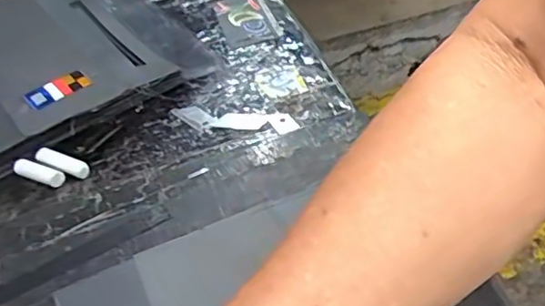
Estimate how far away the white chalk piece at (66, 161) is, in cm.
43.8
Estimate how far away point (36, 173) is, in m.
0.426
